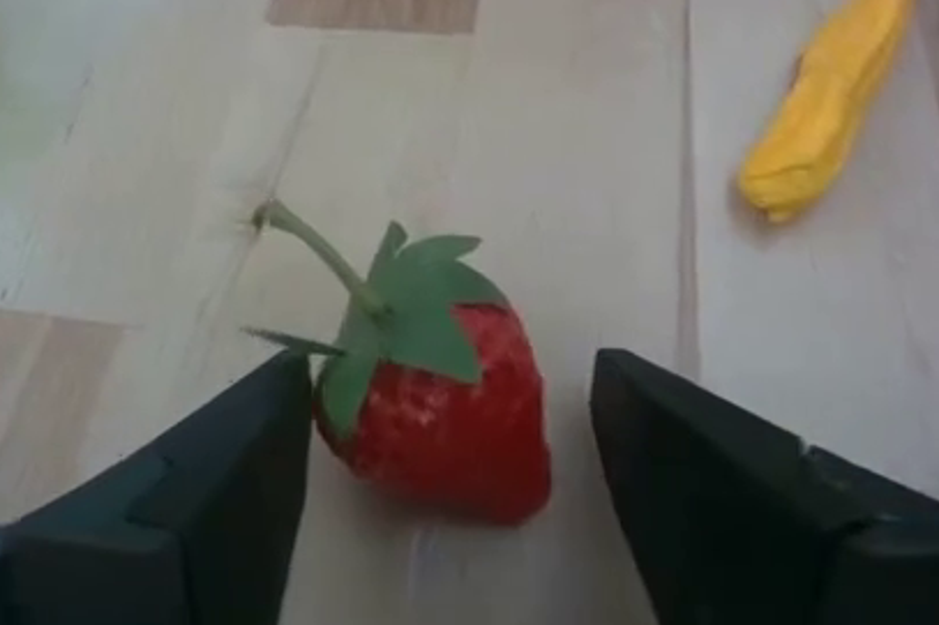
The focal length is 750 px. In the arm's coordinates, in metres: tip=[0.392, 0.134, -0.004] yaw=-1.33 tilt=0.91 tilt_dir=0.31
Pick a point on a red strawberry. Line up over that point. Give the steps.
Red strawberry: at (437, 404)
Spot straight below the gripper: (453, 380)
Offset right in the image ≈ -0.002 m
Offset up in the image ≈ -0.008 m
Image right, in the arm's axes = (cos(yaw), sin(yaw)) = (cos(-1.33), sin(-1.33)) = (0.238, -0.971)
Image up, in the arm's axes = (-sin(yaw), cos(yaw)) = (0.971, 0.238)
Move = offset right × image right + offset up × image up = -0.002 × (0.238, -0.971) + (-0.008) × (0.971, 0.238) = (-0.008, 0.000) m
Target = tip + move = (0.392, 0.134) + (-0.008, 0.000) = (0.384, 0.134) m
Length of the move = √((-0.008)² + 0.000²) = 0.008 m
Lined up before moving (within 0.02 m)? 0.008 < 0.02, so yes
